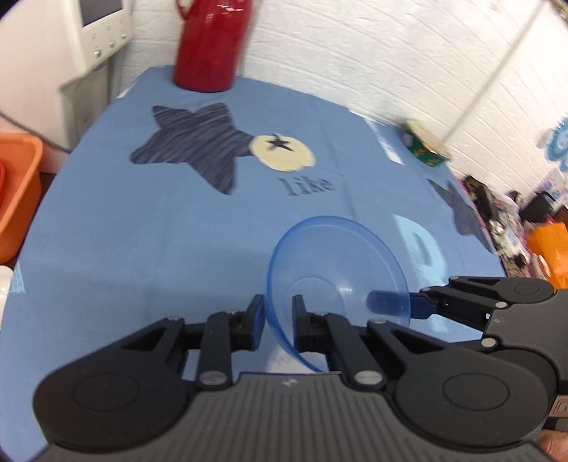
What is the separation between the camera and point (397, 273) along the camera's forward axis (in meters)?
0.17

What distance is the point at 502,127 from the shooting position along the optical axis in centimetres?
68.7

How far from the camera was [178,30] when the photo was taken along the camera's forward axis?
1.374ft

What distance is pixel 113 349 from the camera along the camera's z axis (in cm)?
6.4

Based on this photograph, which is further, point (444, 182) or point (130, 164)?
point (444, 182)

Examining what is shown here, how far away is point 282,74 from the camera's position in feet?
1.84

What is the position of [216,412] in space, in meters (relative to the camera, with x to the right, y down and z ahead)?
(-0.017, 0.038, 0.046)

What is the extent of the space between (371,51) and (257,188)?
0.49 metres

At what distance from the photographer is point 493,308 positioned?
0.12m

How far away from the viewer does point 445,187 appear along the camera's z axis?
60.4 cm

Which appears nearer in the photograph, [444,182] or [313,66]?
[313,66]

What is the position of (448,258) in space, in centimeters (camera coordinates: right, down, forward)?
(28.7, 4.1, 42.7)

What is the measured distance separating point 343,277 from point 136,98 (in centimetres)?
46.7

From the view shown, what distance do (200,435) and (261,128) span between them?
1.511 feet

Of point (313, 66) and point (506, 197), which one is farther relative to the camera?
point (506, 197)

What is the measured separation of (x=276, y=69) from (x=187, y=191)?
436 mm

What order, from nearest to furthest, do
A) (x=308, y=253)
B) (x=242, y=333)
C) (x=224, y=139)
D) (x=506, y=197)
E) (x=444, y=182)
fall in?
(x=242, y=333) < (x=308, y=253) < (x=224, y=139) < (x=444, y=182) < (x=506, y=197)

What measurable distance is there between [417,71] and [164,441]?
0.80m

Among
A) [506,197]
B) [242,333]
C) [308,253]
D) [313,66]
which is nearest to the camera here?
[242,333]

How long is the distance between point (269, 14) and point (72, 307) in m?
0.63

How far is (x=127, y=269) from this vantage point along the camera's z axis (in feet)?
0.73

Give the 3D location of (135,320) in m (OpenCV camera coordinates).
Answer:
(-0.142, 0.076, 0.199)

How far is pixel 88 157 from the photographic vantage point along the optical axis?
0.884 ft
